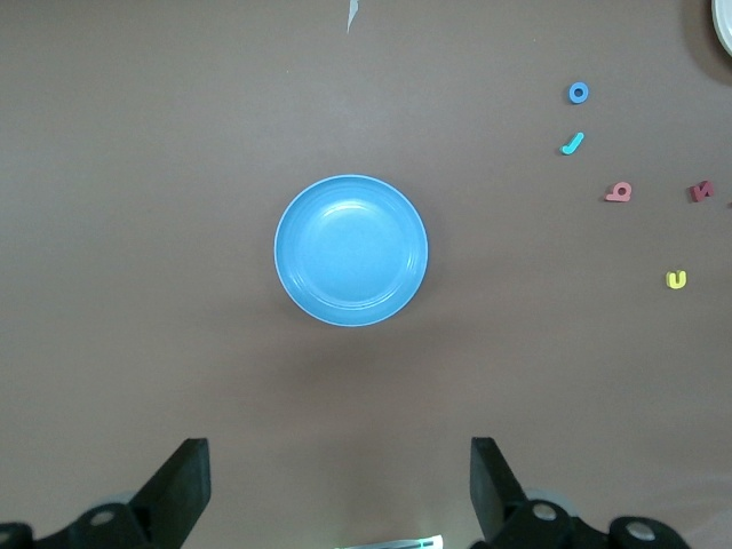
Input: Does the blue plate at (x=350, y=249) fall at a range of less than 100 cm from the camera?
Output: Yes
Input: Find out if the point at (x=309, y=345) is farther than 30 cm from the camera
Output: Yes
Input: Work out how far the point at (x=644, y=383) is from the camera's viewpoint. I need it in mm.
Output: 651 mm, roughly.
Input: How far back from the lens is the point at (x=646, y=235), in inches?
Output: Roughly 23.9 in.
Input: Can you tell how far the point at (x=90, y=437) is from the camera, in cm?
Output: Roughly 63.6 cm.
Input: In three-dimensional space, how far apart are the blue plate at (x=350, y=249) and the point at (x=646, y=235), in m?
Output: roughly 0.409 m
